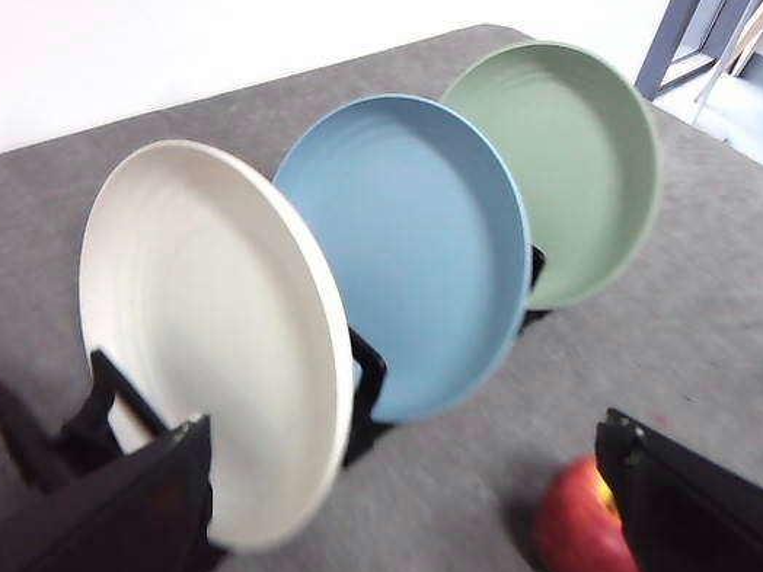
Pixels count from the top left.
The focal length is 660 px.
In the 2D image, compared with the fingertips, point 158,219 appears higher.
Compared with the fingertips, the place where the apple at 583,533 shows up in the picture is lower.
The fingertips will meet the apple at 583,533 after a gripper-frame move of 9 centimetres to the right, 17 centimetres down and 17 centimetres forward.
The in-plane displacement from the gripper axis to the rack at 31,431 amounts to 18 centimetres to the left and 10 centimetres down.
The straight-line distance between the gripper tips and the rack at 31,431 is 27 centimetres.
